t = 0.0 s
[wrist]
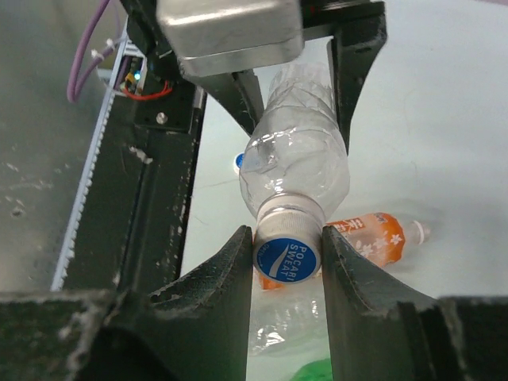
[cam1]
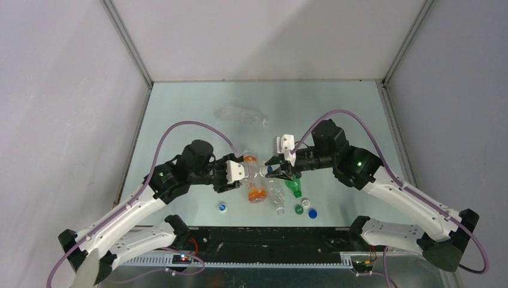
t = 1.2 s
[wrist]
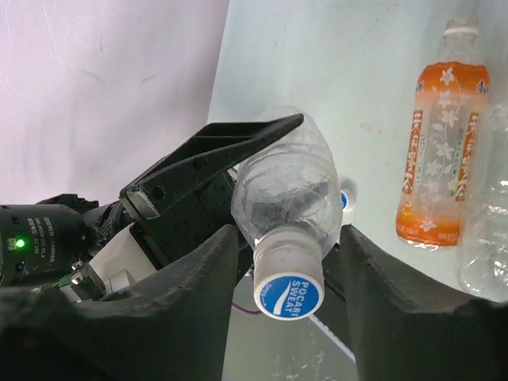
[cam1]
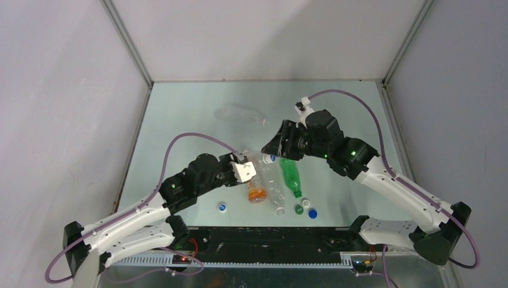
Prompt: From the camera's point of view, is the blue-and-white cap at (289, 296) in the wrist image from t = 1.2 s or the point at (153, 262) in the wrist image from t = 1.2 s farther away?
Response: point at (153, 262) in the wrist image from t = 1.2 s

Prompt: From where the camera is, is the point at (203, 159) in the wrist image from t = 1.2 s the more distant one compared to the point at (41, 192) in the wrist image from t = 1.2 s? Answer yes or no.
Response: No.

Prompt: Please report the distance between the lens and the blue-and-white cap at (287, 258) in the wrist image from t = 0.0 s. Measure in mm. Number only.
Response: 138

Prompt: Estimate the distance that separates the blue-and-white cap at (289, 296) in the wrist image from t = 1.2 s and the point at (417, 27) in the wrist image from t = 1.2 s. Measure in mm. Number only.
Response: 364

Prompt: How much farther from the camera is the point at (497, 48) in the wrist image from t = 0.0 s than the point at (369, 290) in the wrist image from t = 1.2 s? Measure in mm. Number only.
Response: 487

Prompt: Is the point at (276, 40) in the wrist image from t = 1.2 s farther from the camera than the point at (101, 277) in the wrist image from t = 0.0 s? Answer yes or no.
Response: Yes.

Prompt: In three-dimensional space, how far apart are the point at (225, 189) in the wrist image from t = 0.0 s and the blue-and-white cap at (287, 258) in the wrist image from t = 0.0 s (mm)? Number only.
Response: 318

